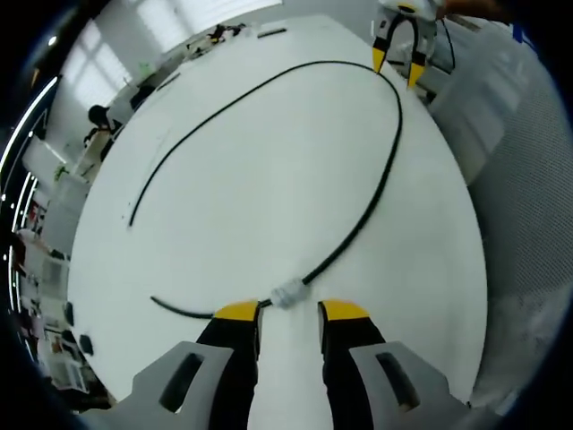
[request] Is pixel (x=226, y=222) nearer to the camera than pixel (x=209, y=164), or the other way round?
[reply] pixel (x=226, y=222)
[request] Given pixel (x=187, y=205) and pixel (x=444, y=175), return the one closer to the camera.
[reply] pixel (x=444, y=175)
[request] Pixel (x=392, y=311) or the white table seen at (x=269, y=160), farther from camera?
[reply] the white table seen at (x=269, y=160)
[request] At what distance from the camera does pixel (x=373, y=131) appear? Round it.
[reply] 0.22m
